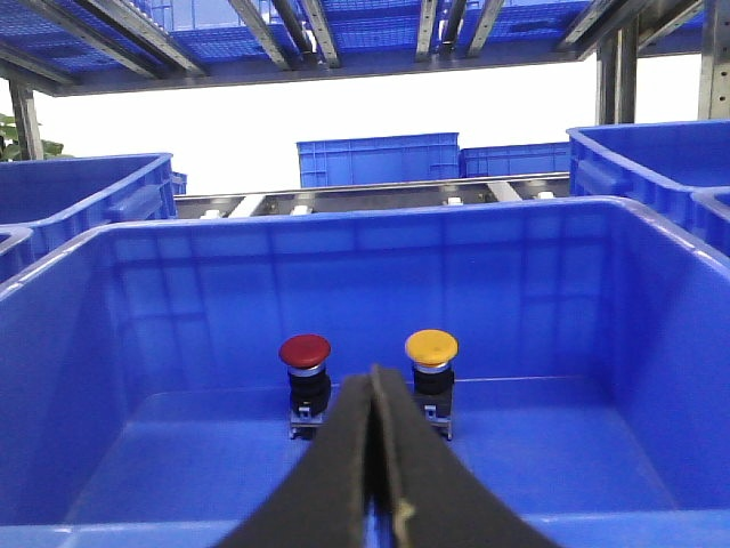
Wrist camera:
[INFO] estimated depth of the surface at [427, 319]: 473 mm
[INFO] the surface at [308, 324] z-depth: 479 mm
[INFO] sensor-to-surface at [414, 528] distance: 64 mm
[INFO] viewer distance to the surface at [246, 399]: 495 mm
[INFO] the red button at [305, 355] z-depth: 421 mm
